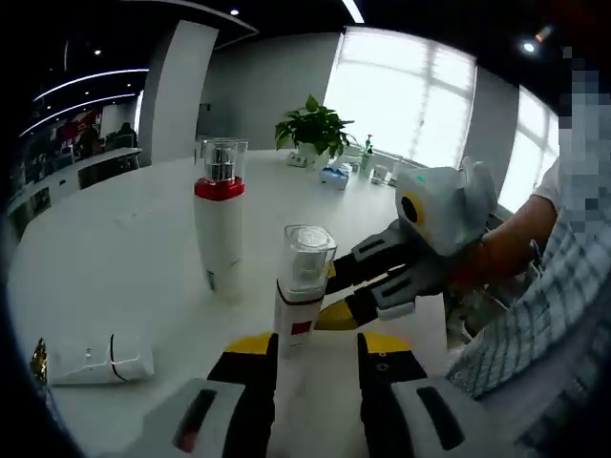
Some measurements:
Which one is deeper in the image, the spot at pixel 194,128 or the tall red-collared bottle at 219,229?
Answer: the spot at pixel 194,128
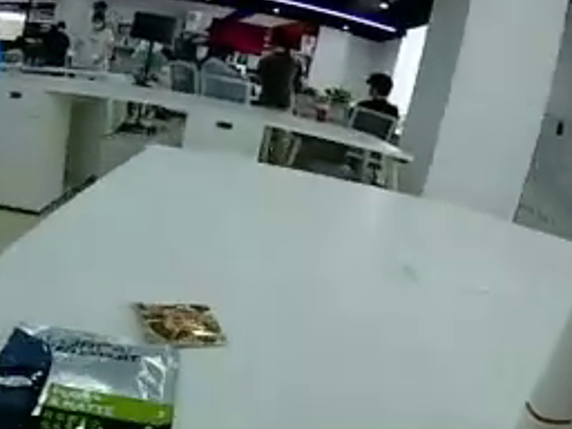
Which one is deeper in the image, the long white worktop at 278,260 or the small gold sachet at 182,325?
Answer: the long white worktop
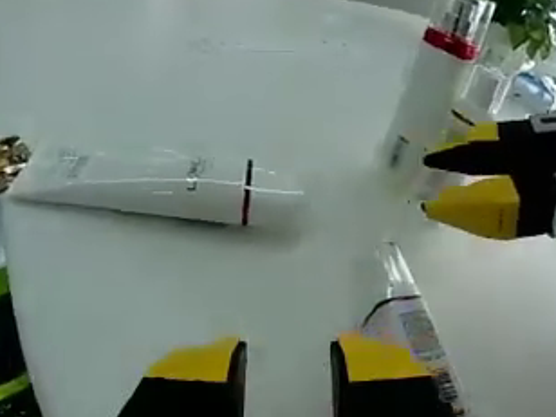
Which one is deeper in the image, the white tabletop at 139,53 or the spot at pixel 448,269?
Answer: the white tabletop at 139,53
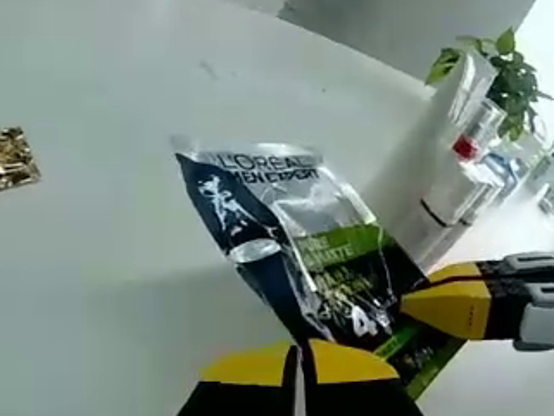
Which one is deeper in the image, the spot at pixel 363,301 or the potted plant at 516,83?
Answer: the potted plant at 516,83
